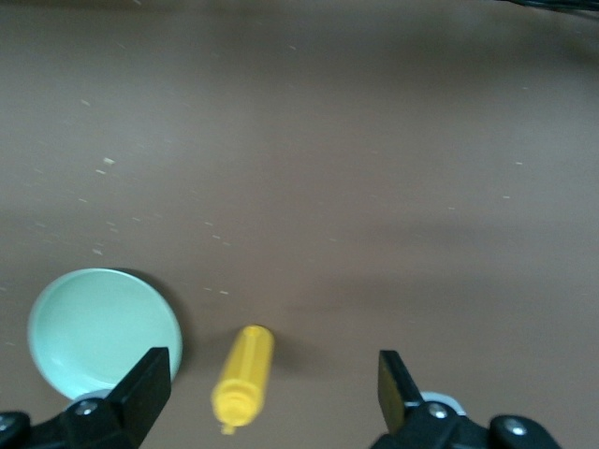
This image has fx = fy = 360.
Exercise: find the lateral displacement from the fingertips to the green plate at [94, 327].
272 mm to the left
remaining TCP advance to the green plate at [94, 327]?
321 mm
